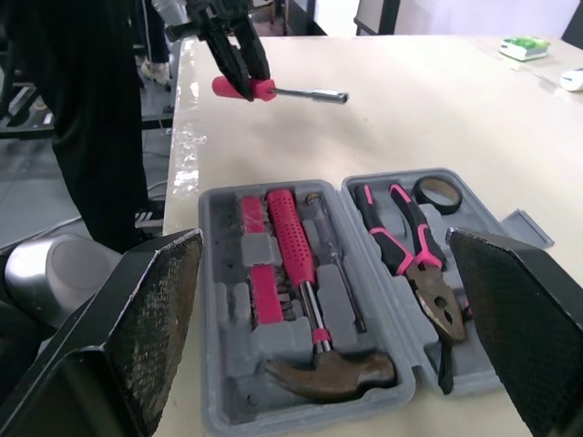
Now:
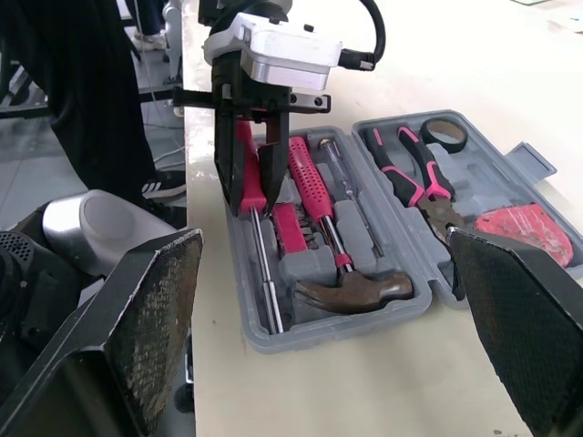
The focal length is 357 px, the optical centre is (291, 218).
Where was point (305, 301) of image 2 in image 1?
[275, 382]
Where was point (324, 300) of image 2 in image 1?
[296, 385]
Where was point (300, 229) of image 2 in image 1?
[277, 296]
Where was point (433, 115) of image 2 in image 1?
[427, 172]
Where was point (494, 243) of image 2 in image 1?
on the gripper
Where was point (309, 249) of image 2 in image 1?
[285, 321]
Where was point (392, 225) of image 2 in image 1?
[377, 296]
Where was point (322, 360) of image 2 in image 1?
out of view
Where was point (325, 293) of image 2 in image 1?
[297, 376]
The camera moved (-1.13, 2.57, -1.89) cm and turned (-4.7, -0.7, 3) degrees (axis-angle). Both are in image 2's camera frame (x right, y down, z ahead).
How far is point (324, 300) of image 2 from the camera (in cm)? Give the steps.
Same point in image 1: (296, 385)
Lens distortion: small
Without the rotation = (296, 385) rotated by (4.7, 0.7, -3) degrees = (308, 350)
Shift in y = 350 - 300 = 50 px
Pixels from centre = 350 - 218 = 132 px
Depth = (focal length * move down - pixels from centre * move ahead) / shift = (357 * 2.57 - 132 * (-1.89)) / 50 = (917.49 - (-249.48)) / 50 = 1166.97 / 50 = 23.3 cm
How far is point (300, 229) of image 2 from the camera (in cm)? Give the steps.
Same point in image 1: (277, 296)
Lens distortion: small
Without the rotation = (277, 296) rotated by (4.7, 0.7, -3) degrees = (285, 266)
Shift in y = 266 - 229 = 37 px
Pixels from centre = 266 - 218 = 48 px
Depth = (focal length * move down - pixels from centre * move ahead) / shift = (357 * 2.57 - 48 * (-1.89)) / 37 = (917.49 - (-90.72)) / 37 = 1008.21 / 37 = 27.2 cm
